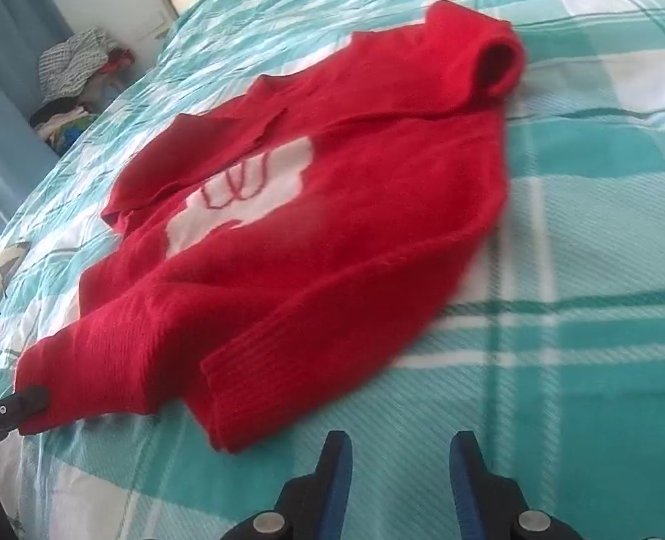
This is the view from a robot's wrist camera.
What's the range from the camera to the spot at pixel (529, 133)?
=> 0.214 m.
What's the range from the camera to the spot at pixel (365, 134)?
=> 0.271 m.
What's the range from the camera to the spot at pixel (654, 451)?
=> 0.092 m.
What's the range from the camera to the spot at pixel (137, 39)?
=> 1.935 m.
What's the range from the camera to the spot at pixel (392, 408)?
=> 0.146 m.
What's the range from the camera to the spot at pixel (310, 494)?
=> 0.085 m.
